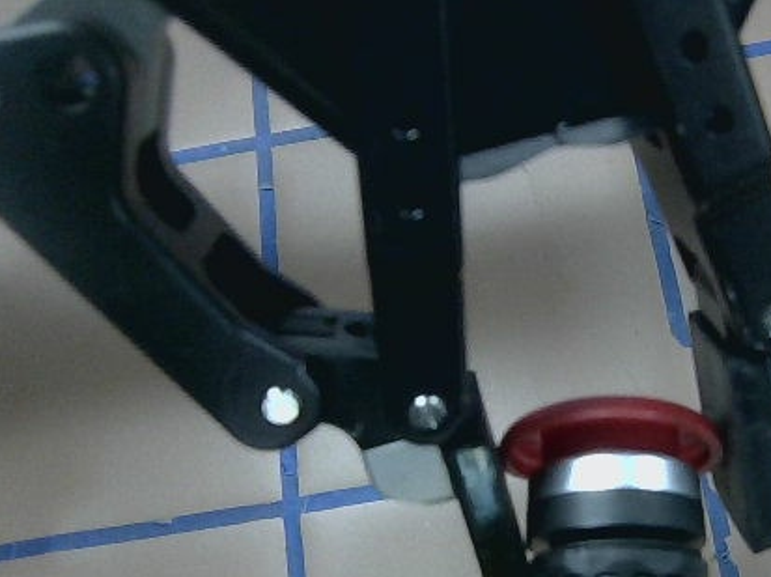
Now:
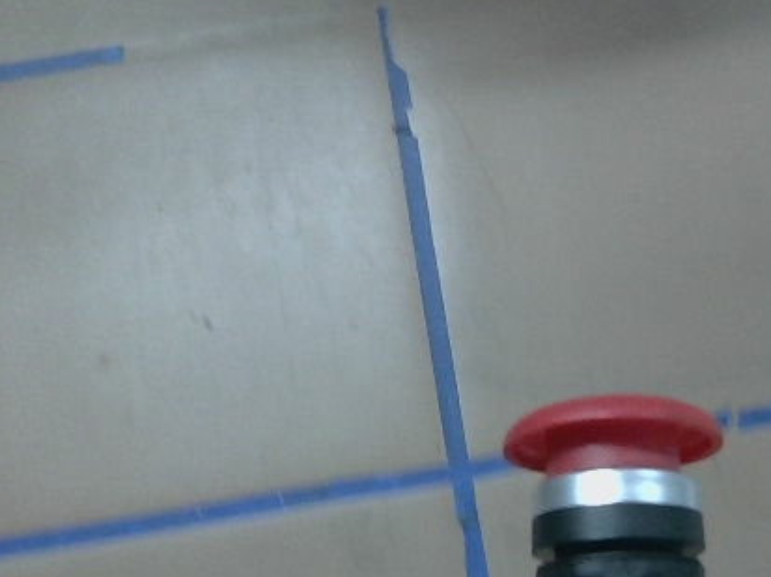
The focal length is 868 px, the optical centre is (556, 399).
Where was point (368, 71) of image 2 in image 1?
hidden
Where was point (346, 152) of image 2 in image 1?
out of view
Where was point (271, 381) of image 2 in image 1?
out of view
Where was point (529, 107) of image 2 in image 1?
out of view
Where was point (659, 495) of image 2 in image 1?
moved
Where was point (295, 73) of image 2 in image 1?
hidden
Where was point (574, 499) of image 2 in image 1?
moved
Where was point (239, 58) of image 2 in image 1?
hidden
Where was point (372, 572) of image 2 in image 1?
out of view
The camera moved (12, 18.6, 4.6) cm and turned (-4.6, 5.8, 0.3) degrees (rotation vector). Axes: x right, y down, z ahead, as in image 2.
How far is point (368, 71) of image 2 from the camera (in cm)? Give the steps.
Same point in image 1: hidden, so can't triangulate
Depth by eye ≈ 44.6 cm
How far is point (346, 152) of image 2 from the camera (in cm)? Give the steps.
Same point in image 1: out of view, so can't triangulate
Depth by eye ≈ 43.8 cm
